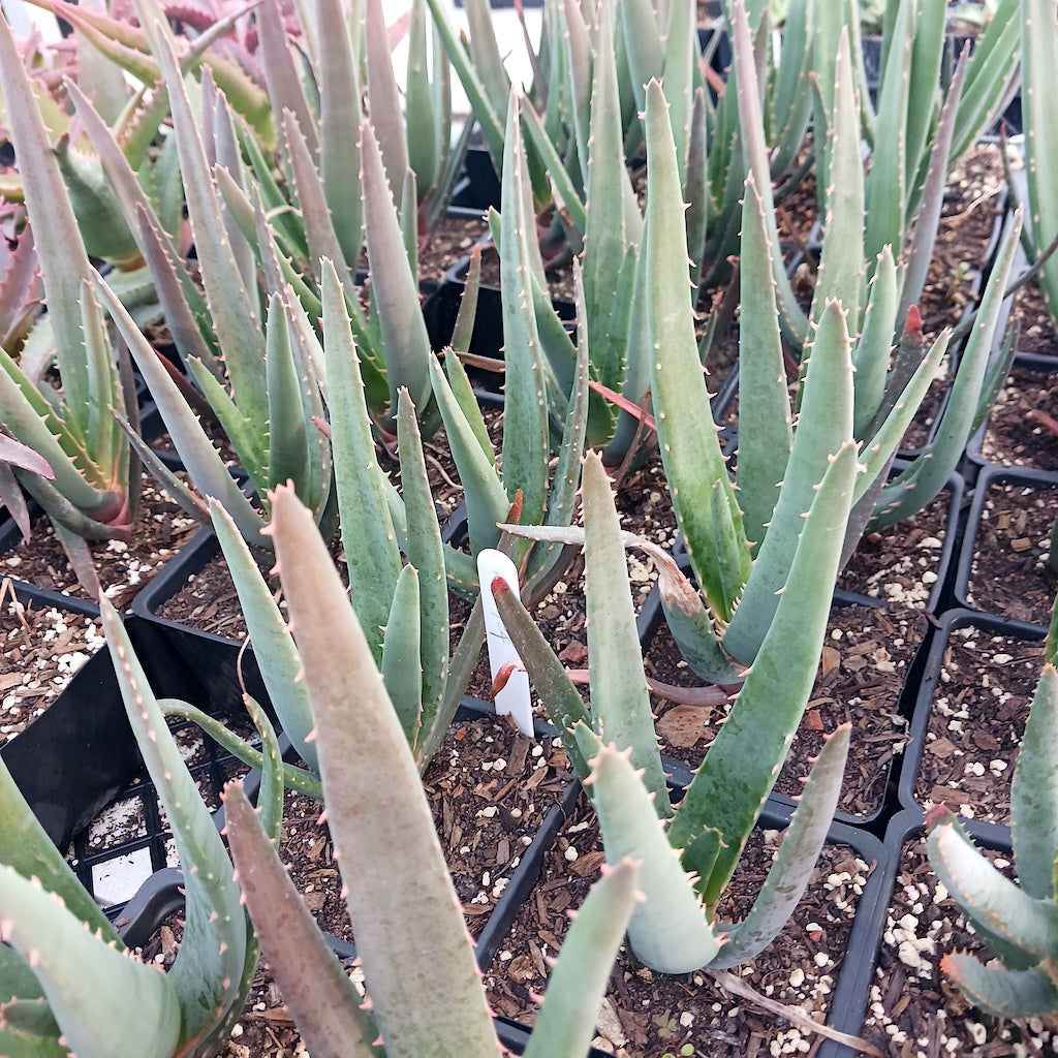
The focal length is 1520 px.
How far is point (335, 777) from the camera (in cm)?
33.6
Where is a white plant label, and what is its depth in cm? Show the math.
Pixel: (502, 644)
Edges: (488, 548), (524, 735)
Span in the image = sqrt((524 - 488)**2 + (735 - 548)**2) = 190 px
Physical span ~ 6.3 cm
Distance = focal length * physical span / span in the image = 1520 * 6.3 / 190 = 50.4 cm
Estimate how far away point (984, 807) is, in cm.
50.9
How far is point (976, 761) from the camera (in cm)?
52.4
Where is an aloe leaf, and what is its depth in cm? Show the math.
Pixel: (688, 386)
Edges: (650, 86), (725, 619)
Span in the image = sqrt((725 - 650)**2 + (619 - 86)**2) = 538 px
Physical span ~ 17.9 cm
Distance = focal length * physical span / span in the image = 1520 * 17.9 / 538 = 50.6 cm
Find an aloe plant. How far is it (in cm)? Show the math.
Pixel: (728, 764)
Edges: (597, 455), (698, 967)
Span in the image = sqrt((698 - 597)**2 + (967 - 455)**2) = 522 px
Physical span ~ 14.3 cm
Distance = focal length * physical span / span in the image = 1520 * 14.3 / 522 = 41.6 cm
